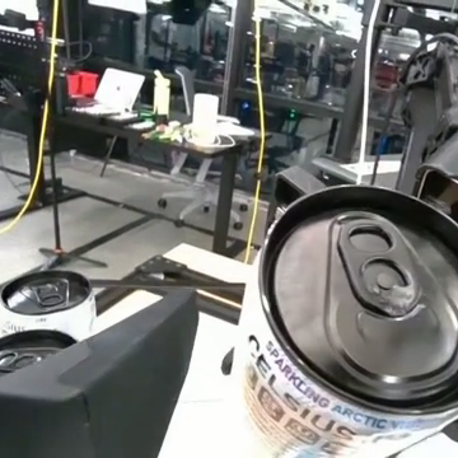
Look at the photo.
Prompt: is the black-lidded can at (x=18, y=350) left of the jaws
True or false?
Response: true

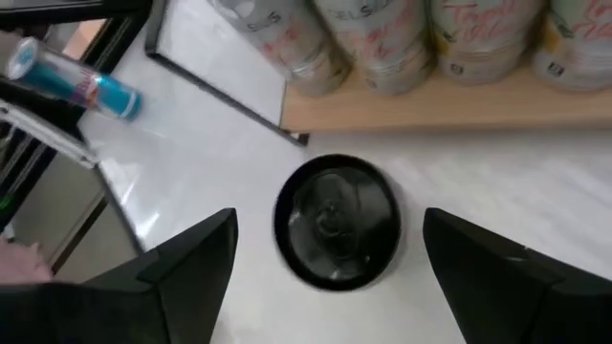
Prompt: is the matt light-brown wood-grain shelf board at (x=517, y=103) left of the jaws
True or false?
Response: false

